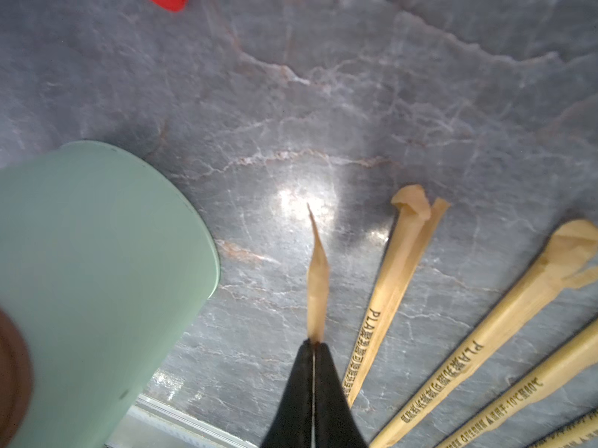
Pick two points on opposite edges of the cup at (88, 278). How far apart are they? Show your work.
True size ≈ 9.9 cm
Edge pixels: (45, 153), (131, 404)
Size in pixels = √((131 - 45)² + (404 - 153)²) = 265 px
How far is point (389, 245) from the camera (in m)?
0.10
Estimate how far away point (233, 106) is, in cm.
8.9
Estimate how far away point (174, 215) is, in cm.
11.3
